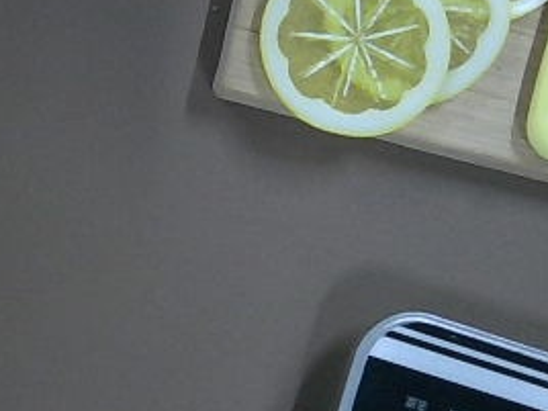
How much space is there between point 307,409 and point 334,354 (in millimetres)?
20

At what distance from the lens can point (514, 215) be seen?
1.079 ft

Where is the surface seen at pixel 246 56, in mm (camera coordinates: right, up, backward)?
(-9, 46, -295)

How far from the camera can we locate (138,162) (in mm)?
304

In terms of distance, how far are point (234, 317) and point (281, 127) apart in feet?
0.211

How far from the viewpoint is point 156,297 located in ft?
0.998

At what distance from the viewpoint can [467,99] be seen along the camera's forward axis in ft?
1.013

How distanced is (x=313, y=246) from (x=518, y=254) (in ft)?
0.235

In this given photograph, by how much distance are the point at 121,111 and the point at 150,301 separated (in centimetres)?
6.2

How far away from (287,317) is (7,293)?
3.55 inches

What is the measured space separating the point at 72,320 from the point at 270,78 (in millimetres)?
98

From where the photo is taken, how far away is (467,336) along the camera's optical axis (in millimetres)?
302

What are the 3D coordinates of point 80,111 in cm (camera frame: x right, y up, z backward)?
(-6.2, 3.0, -30.1)

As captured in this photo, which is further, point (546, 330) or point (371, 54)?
point (546, 330)

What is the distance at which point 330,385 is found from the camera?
31.4 centimetres

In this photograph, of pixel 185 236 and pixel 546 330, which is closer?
pixel 185 236

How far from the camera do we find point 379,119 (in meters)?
0.295

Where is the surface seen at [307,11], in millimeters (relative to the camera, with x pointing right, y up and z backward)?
(10, 59, -293)

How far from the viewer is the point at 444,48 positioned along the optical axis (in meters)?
0.297

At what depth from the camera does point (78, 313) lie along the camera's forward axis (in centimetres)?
29.9
